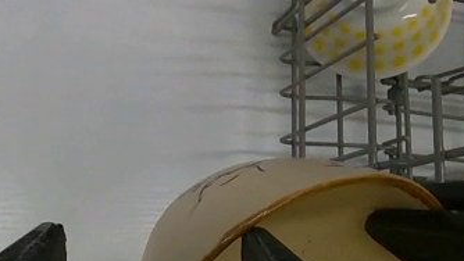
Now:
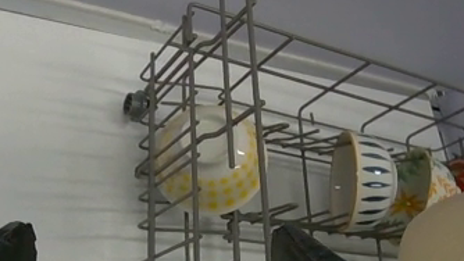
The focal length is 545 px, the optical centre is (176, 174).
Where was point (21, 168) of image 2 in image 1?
[137, 25]
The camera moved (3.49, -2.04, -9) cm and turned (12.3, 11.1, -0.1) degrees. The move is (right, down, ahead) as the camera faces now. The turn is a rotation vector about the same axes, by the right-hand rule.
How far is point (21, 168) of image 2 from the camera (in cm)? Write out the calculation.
Same point in image 1: (137, 25)
Lens distortion: small
With the camera's turn undone = (137, 25) rotated by (-12.3, -11.1, 0.1) degrees = (31, 143)
Parallax in y = 143 - 168 = -25 px
Pixels from centre = 143 - 174 = -31 px
Depth = (focal length · move down - pixels from centre · move ahead) / parallax = (545 · (-2.04) - (-31) · (-9)) / (-25) = (-1111.8 - 279) / (-25) = -1390.8 / (-25) = 55.6 cm
